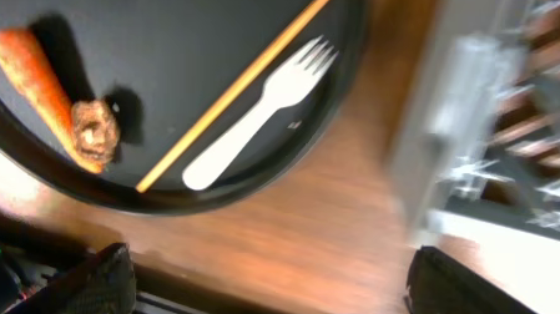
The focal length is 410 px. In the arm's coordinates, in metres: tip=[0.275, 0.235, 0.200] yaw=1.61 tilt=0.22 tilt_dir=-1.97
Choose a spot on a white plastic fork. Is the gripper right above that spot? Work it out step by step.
White plastic fork: pixel (296, 76)
Spot straight below the gripper: (330, 77)
Offset right in the picture ≈ -0.023 m
Offset up in the picture ≈ -0.001 m
Picture right, in the arm's axes = (cos(yaw), sin(yaw)) = (cos(1.61), sin(1.61)) = (-0.039, 0.999)
Picture up, in the arm's axes = (-sin(yaw), cos(yaw)) = (-0.999, -0.039)
Move = offset right * picture right + offset up * picture up = -0.023 * (-0.039, 0.999) + (-0.001) * (-0.999, -0.039) = (0.002, -0.023) m
Target = tip + move = (0.275, 0.235) + (0.002, -0.023) = (0.277, 0.212) m
Length of the move = sqrt(0.002^2 + (-0.023)^2) = 0.023 m
Lined up (within 0.02 m)? 0.023 >= 0.02, so no
